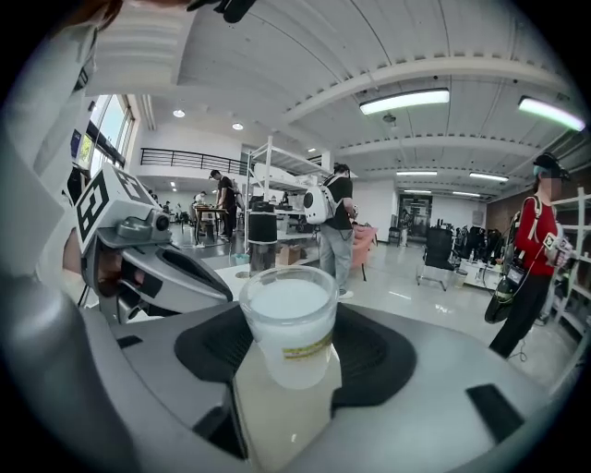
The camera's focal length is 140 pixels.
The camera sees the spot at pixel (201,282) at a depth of 0.11 metres.
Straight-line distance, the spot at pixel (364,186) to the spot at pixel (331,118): 4.18 metres.
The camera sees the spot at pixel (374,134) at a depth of 2.55 metres.
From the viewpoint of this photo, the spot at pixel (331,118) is 2.30 metres away.
